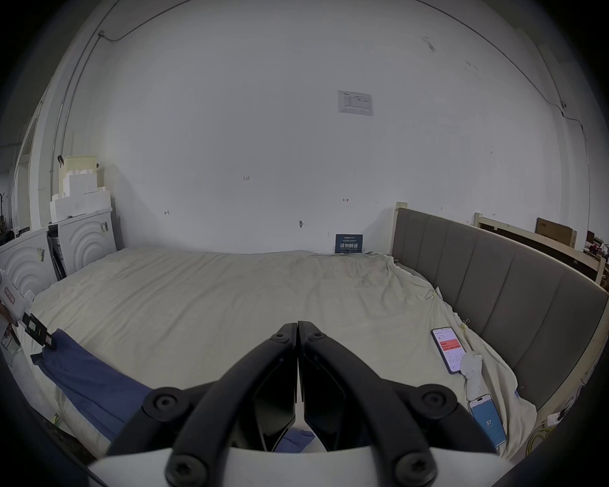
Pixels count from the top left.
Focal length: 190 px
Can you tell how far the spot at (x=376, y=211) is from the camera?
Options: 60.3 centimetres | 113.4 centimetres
113.4 centimetres
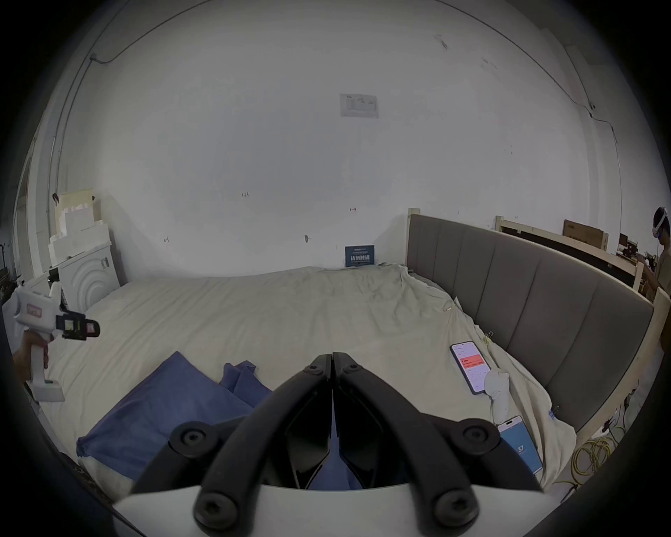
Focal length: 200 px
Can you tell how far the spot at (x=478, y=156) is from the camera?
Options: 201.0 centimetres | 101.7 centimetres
101.7 centimetres
